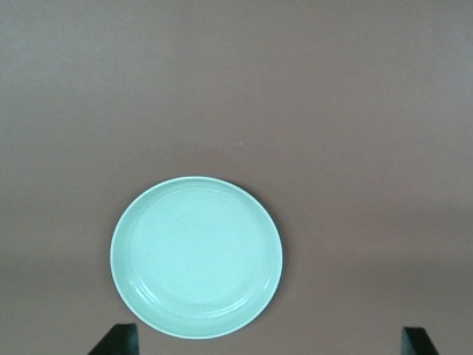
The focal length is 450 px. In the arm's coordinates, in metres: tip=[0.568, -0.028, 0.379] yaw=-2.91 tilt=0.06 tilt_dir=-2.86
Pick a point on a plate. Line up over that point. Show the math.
Plate: at (197, 250)
Spot straight below the gripper: (273, 188)
Error right in the picture: about -0.094 m
Error up in the picture: about -0.073 m
Picture right, in the arm's axes = (cos(yaw), sin(yaw)) = (cos(-2.91), sin(-2.91)) = (-0.973, -0.230)
Picture up, in the arm's axes = (-sin(yaw), cos(yaw)) = (0.230, -0.973)
Move = error right * picture right + error up * picture up = -0.094 * (-0.973, -0.230) + (-0.073) * (0.230, -0.973) = (0.075, 0.093) m
New position = tip + move = (0.568, -0.028) + (0.075, 0.093) = (0.643, 0.065) m
Length of the move = sqrt(0.075^2 + 0.093^2) = 0.119 m
Lined up before the move (within 0.02 m)? 0.119 >= 0.02, so no
